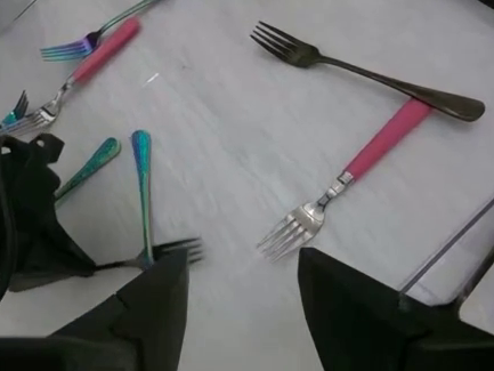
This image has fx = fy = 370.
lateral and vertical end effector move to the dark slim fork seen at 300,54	right 7.7 centimeters / up 6.2 centimeters
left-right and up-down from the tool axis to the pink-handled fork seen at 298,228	right 6.5 centimeters / down 7.5 centimeters
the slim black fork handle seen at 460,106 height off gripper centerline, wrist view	up 2.2 centimeters
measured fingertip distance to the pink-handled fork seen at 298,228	20.6 centimeters
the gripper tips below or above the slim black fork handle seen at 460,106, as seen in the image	below
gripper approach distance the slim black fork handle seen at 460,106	20.1 centimeters
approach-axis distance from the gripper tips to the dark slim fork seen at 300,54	27.6 centimeters
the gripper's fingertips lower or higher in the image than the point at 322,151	lower
